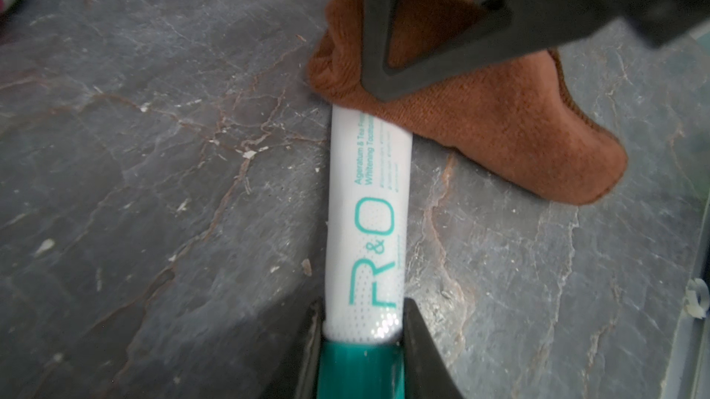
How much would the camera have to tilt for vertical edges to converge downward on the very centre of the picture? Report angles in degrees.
22°

